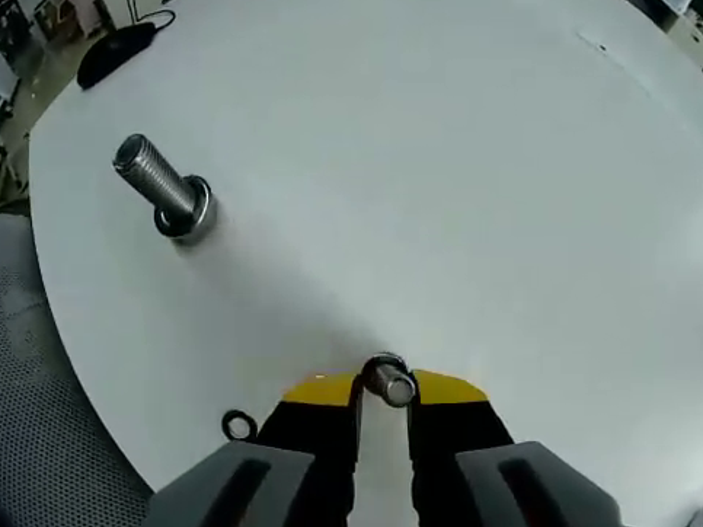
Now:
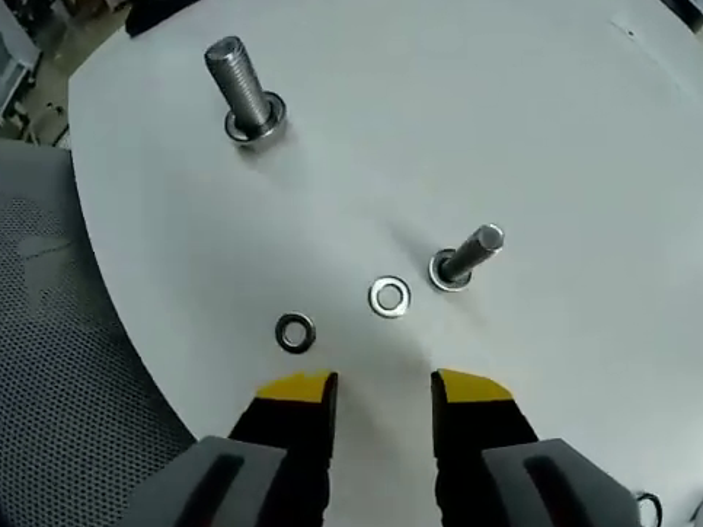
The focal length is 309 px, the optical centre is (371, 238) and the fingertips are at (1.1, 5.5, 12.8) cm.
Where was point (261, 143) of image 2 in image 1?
[193, 233]
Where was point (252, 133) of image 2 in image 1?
[184, 224]
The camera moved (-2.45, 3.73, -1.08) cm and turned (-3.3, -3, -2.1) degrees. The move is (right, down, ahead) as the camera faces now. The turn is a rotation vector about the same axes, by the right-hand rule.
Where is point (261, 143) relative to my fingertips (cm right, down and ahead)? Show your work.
In image 1: (193, 233)
Lens distortion: too large to triangulate
Depth by eye ≈ 15.3 cm
Right of the camera ≈ -5.9 cm
Down from the camera ≈ -5.1 cm
Offset = (right, down, depth) − fingertips = (-5.9, -5.1, 15.3) − (1.1, 5.5, 12.8) = (-7.0, -10.6, 2.5) cm
Is that point where the fingertips would close? no
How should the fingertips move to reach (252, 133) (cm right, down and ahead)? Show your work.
In image 1: (184, 224)
Lens distortion: too large to triangulate
Depth by eye ≈ 14.9 cm
Right of the camera ≈ -6.3 cm
Down from the camera ≈ -5.6 cm
Offset = (right, down, depth) − fingertips = (-6.3, -5.6, 14.9) − (1.1, 5.5, 12.8) = (-7.4, -11.1, 2.1) cm
Is that point where the fingertips would close? no
